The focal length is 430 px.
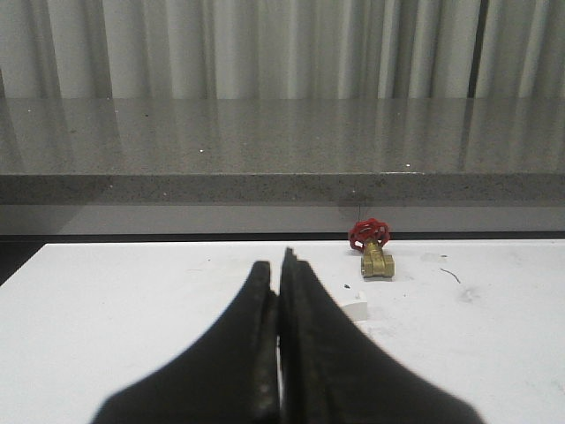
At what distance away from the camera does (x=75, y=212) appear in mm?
573

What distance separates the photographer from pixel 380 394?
6.2cm

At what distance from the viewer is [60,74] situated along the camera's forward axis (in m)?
1.126

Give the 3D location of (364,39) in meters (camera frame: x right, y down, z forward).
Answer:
(0.209, -0.395, 1.123)

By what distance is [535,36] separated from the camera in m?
1.098

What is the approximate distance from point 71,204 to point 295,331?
1.820 feet

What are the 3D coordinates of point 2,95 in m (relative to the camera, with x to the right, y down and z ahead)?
(-0.742, -0.255, 1.152)

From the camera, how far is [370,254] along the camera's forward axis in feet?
1.628

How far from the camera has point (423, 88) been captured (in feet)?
3.783

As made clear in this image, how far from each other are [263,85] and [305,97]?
11.9cm

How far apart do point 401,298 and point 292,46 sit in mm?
808

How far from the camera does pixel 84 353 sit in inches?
14.99

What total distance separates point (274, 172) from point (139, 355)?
26.9cm

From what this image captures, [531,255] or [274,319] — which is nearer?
[274,319]

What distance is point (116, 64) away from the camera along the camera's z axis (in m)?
1.108

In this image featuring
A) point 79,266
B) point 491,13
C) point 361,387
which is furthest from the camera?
point 491,13

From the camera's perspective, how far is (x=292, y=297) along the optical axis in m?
0.101

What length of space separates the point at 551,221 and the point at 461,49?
67.2 centimetres

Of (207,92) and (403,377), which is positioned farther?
(207,92)

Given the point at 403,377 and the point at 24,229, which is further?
the point at 24,229

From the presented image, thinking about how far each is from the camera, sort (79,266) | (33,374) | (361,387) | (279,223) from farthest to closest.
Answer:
(279,223)
(79,266)
(33,374)
(361,387)

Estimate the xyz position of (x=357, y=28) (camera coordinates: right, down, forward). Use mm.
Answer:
(186, -412, 1097)

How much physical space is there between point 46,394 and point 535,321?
0.435 m
